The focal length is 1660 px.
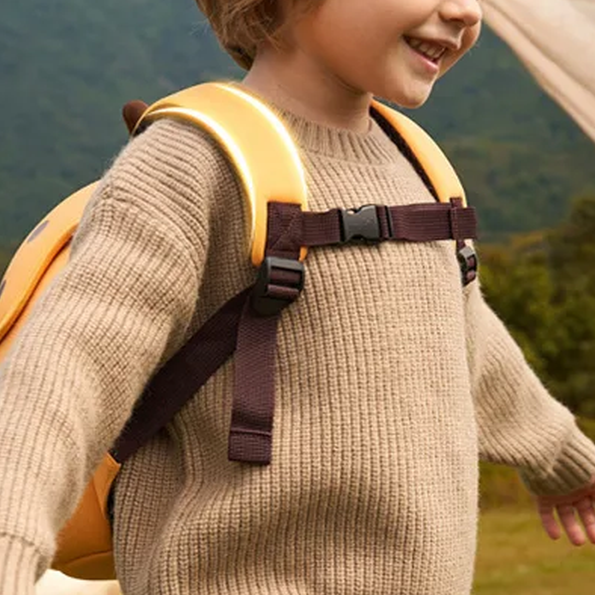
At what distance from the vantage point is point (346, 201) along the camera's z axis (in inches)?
67.6

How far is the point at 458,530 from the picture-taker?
5.68 feet

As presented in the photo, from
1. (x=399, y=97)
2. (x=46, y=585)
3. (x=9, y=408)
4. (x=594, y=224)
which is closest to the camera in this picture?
(x=9, y=408)

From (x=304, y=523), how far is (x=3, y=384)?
35 centimetres

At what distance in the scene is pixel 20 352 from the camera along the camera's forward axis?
1.46m

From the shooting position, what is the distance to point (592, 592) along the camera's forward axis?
6.53 m

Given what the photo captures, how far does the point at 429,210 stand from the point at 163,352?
345 millimetres

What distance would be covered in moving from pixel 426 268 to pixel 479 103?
61.3 meters

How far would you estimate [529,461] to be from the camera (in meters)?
2.15

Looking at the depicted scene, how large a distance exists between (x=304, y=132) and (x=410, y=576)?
48cm

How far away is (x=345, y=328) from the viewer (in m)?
1.65

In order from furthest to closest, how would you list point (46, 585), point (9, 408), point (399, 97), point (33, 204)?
point (33, 204) > point (46, 585) > point (399, 97) > point (9, 408)

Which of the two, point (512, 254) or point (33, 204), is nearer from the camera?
point (512, 254)

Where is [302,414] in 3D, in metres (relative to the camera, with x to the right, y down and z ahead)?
(0.01, 0.11, 1.62)

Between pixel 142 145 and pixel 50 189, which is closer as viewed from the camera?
pixel 142 145

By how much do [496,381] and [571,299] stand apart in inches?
475

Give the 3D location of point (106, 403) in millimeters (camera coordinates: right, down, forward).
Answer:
(-172, 96, 1503)

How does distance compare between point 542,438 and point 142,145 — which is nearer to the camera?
point 142,145

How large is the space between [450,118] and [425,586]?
61732 mm

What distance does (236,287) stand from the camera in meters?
1.62

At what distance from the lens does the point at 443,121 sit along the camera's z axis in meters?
63.4

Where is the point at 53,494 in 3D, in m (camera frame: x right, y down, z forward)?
(-0.20, 0.16, 1.40)

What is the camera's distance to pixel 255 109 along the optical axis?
163 cm
